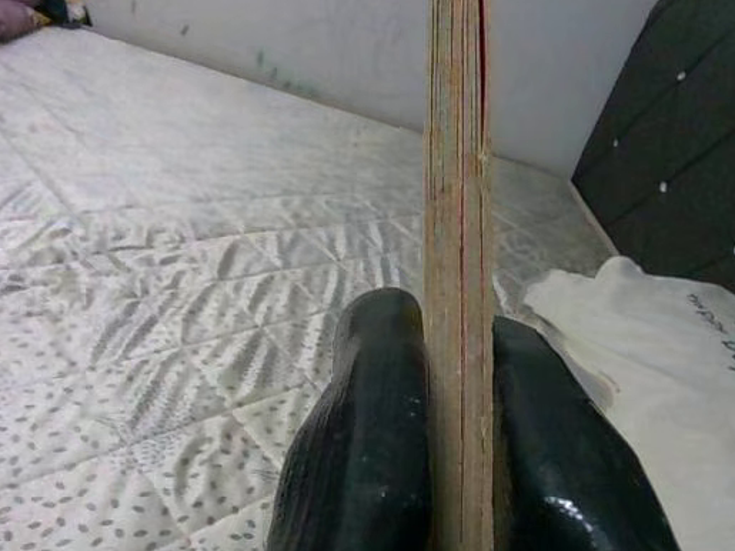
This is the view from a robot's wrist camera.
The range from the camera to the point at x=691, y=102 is 106.3 cm.
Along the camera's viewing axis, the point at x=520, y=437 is 6.1 cm out.
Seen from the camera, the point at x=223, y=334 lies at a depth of 66.0 cm.
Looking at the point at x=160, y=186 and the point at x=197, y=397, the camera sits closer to the point at x=197, y=397.
